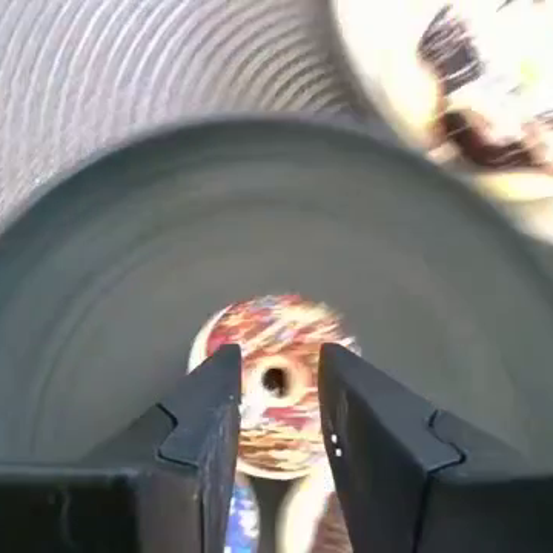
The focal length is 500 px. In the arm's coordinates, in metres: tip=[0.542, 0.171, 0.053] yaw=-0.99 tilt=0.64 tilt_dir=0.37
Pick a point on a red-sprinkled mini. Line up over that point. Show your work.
Red-sprinkled mini: at (272, 335)
Where the gripper would land: (254, 377)
Offset right in the picture: about 0.005 m
Offset up in the picture: about 0.011 m
Picture right, in the arm's axes = (cos(yaw), sin(yaw)) = (cos(-0.99), sin(-0.99)) = (0.549, -0.836)
Picture up, in the arm's axes = (-sin(yaw), cos(yaw)) = (0.836, 0.549)
Move = offset right * picture right + offset up * picture up = 0.005 * (0.549, -0.836) + 0.011 * (0.836, 0.549) = (0.012, 0.002) m
New position = tip + move = (0.542, 0.171) + (0.012, 0.002) = (0.554, 0.173) m
Length of the move = sqrt(0.012^2 + 0.002^2) = 0.012 m
Lined up already (within 0.02 m)? 0.012 < 0.02, so yes
